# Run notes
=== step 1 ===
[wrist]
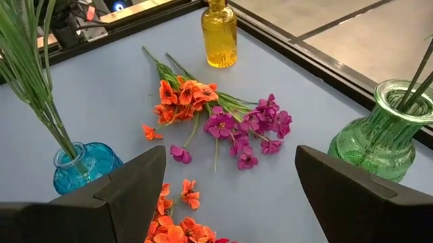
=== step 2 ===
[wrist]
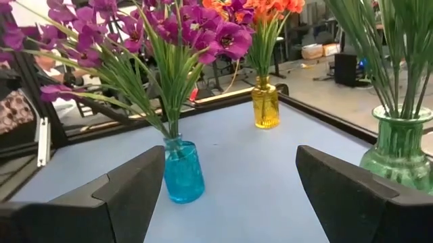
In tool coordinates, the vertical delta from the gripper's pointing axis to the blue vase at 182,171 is 14.1 cm down.
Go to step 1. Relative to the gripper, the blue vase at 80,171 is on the left.
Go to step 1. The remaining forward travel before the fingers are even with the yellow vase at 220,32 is 32.5 cm.
